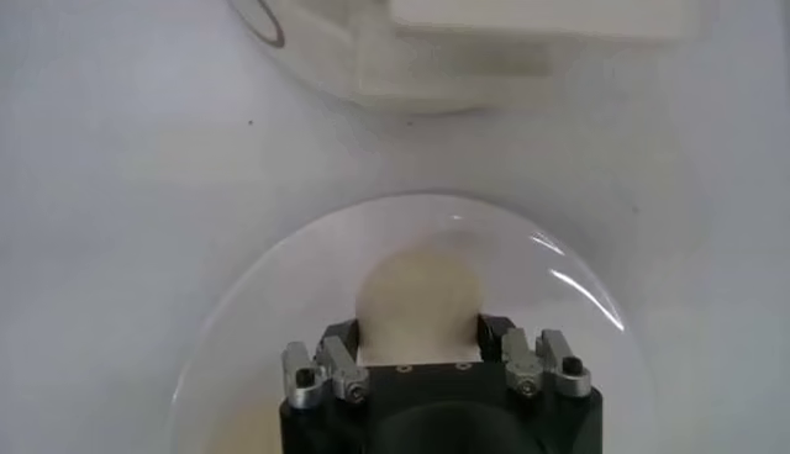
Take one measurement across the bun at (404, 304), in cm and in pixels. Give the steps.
Real size ≈ 7.1 cm
Opposite edges: (357, 304), (482, 304)
Size in pixels = 482 − 357 = 125 px
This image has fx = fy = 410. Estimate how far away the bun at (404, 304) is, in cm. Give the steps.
Distance = focal length × real size / size in pixels = 410 × 7.1 / 125 = 23.3 cm
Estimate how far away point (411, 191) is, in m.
0.297
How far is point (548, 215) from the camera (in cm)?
31.1
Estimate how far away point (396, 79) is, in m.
0.169
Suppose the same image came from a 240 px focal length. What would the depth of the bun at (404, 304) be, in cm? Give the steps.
Distance = focal length × real size / size in pixels = 240 × 7.1 / 125 = 13.6 cm
